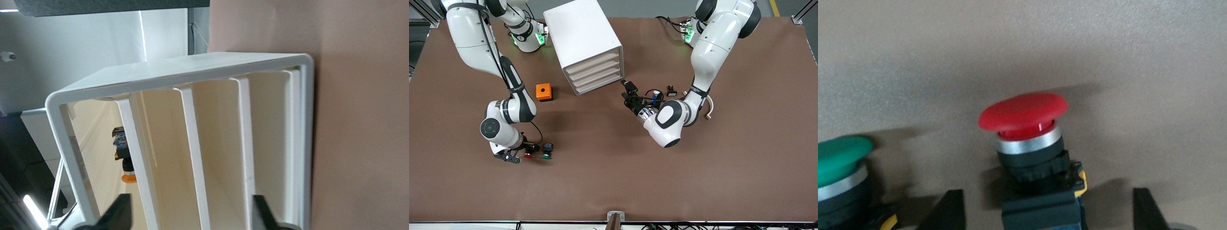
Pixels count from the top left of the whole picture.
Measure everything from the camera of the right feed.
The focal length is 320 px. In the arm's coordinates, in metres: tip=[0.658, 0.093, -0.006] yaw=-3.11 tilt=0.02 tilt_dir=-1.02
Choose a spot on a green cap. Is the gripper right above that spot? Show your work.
Green cap: pixel (835, 158)
Spot straight below the gripper: (1048, 196)
Error right in the picture: about -0.090 m
Error up in the picture: about 0.031 m
Picture right, in the arm's axes = (cos(yaw), sin(yaw)) = (cos(-3.11), sin(-3.11)) = (-1.000, -0.032)
Picture up, in the arm's axes = (-sin(yaw), cos(yaw)) = (0.032, -1.000)
Move = error right * picture right + error up * picture up = -0.090 * (-1.000, -0.032) + 0.031 * (0.032, -1.000) = (0.091, -0.028) m
Target = tip + move = (0.658, 0.093) + (0.091, -0.028) = (0.749, 0.065) m
Distance to move = sqrt(0.091^2 + (-0.028)^2) = 0.095 m
Lined up (within 0.02 m)? 0.095 >= 0.02, so no
